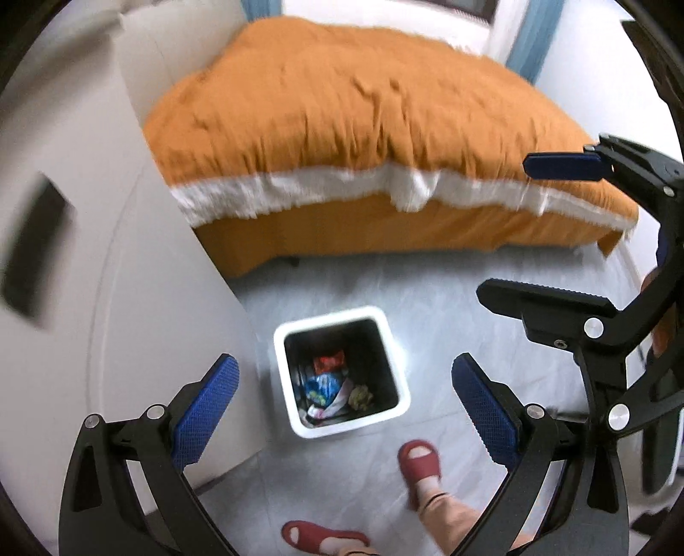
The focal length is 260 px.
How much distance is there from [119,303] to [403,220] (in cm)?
60.8

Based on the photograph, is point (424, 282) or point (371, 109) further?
point (424, 282)

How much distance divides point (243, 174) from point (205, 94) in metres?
0.292

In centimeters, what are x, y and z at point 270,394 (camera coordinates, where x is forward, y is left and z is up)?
(68.4, 20.5, -30.9)

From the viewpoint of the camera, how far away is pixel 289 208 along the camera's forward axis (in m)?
0.547

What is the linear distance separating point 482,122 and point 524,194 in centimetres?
21.8

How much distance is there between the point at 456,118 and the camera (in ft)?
1.562

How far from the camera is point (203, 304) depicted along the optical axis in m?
0.345

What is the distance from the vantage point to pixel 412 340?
78.0cm

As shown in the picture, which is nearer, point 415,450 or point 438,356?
point 415,450

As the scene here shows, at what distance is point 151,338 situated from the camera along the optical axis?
0.195 metres

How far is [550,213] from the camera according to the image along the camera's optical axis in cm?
61.9

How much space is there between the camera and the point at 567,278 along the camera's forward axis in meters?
0.922

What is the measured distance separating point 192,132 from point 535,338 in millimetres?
566

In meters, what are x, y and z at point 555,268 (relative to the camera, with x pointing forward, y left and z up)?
(0.949, -1.013, 0.083)

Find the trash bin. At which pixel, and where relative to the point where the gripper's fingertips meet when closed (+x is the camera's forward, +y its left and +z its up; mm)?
[342,372], offset (537, 0, -192)

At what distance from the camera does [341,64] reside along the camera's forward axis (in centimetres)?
59.6

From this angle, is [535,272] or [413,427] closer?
[413,427]
